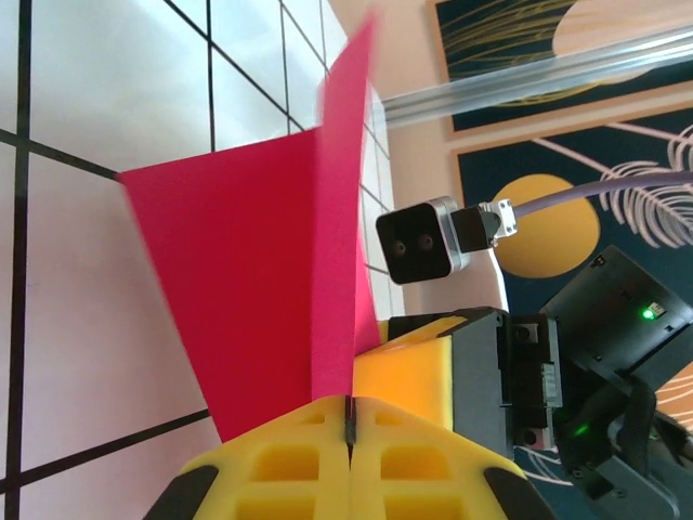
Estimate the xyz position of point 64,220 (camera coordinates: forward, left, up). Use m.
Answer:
(0.143, 0.094, 0.014)

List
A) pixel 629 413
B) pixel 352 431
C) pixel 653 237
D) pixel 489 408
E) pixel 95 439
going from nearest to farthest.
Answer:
pixel 352 431, pixel 95 439, pixel 489 408, pixel 629 413, pixel 653 237

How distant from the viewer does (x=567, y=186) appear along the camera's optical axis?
28.14 inches

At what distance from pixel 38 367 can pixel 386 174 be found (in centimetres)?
59.0

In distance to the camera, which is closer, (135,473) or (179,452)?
(135,473)

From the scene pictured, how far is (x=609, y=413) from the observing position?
233mm

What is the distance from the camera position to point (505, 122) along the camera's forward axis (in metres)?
0.76

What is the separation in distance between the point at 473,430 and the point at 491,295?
8.2cm

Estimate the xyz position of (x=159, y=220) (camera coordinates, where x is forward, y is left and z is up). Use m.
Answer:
(0.145, 0.063, 0.014)

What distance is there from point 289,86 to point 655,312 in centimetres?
29.4

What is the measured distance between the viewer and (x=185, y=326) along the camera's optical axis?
145 millimetres

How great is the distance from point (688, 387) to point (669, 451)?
0.47 meters

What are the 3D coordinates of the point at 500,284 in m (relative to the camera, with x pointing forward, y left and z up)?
(0.222, -0.081, -0.011)

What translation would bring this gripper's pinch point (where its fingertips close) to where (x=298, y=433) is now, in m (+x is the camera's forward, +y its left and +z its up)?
(-0.020, 0.009, 0.005)

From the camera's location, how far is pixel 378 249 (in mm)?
560

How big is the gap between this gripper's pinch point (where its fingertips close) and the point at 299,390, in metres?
0.06

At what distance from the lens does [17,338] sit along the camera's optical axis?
12.4 cm

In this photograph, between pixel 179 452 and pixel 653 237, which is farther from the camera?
pixel 653 237

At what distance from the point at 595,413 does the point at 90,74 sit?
29.1 centimetres

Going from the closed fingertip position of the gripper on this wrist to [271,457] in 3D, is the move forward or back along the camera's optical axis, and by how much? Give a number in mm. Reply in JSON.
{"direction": "back", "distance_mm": 23}

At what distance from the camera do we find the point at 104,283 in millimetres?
155

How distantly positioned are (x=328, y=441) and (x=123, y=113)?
162mm

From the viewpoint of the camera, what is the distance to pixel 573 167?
716mm

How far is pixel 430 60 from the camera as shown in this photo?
68.3 centimetres

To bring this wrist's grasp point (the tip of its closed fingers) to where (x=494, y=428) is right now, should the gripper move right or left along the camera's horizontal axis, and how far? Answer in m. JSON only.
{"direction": "right", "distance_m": 0.059}

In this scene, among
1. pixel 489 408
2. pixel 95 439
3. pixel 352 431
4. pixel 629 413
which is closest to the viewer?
pixel 352 431

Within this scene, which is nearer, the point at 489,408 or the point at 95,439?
the point at 95,439
